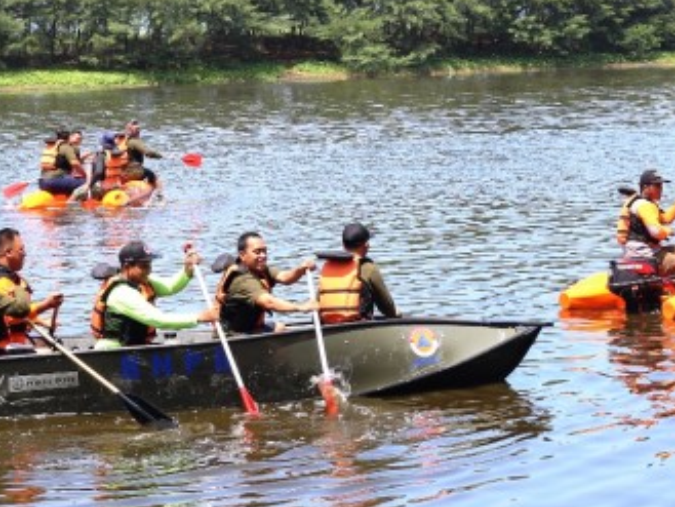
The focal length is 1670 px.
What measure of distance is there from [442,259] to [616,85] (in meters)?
47.6

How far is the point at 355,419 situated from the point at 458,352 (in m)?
1.31

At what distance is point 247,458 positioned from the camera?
14.3m

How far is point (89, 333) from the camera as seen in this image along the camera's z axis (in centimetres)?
1908

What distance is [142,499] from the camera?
516 inches

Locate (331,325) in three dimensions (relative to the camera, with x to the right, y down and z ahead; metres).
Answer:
(-0.06, 0.68, 15.91)

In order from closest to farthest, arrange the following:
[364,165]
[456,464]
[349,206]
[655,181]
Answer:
[456,464], [655,181], [349,206], [364,165]

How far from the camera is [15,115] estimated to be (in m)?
60.3

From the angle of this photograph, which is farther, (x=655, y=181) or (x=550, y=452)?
(x=655, y=181)

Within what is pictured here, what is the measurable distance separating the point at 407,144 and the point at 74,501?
106ft

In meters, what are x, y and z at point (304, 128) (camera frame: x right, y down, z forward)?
(-1.01, -3.85, 51.38)

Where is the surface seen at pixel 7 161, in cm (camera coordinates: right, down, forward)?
(-843, -236, 4276)

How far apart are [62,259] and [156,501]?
13853 mm

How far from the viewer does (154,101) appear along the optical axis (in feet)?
222

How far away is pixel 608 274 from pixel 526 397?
4707mm

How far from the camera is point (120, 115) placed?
5848 cm

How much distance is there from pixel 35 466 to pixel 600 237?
14.3 metres

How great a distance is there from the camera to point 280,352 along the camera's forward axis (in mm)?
15854

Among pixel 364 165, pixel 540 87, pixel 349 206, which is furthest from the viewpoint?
pixel 540 87

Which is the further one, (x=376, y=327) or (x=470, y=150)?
(x=470, y=150)

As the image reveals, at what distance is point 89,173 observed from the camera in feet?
108

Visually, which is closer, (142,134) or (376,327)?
(376,327)

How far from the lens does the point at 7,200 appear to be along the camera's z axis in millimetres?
34074
